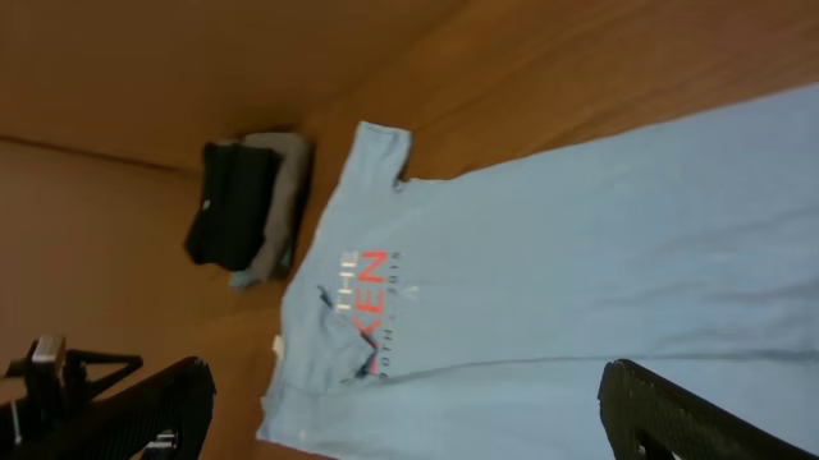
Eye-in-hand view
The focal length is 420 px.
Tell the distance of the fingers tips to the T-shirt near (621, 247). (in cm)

Roughly 32.3 cm

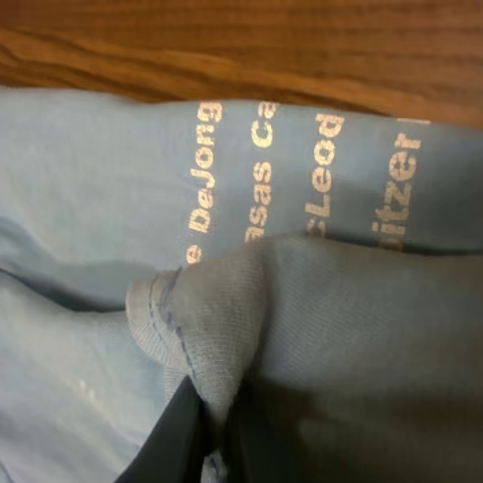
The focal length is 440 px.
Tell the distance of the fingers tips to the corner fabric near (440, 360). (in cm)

Roughly 5.0 cm

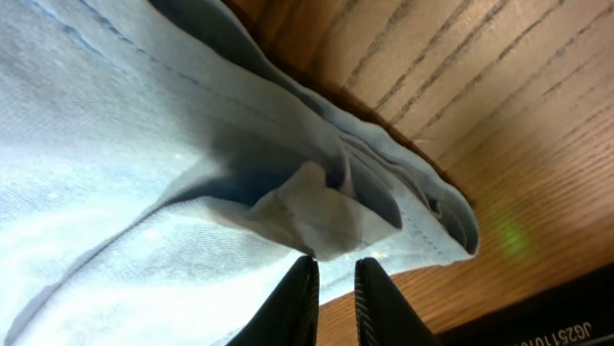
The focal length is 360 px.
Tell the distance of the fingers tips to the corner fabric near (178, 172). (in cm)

Roughly 5.9 cm

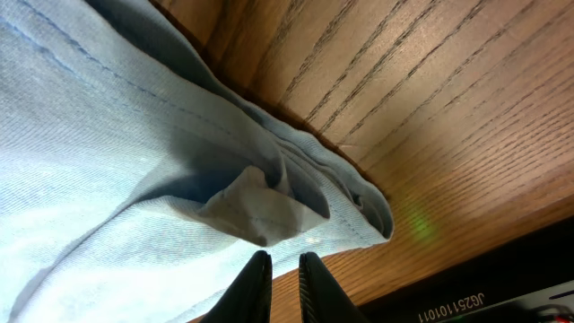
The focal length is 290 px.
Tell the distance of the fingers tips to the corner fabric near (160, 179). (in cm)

Roughly 5.9 cm

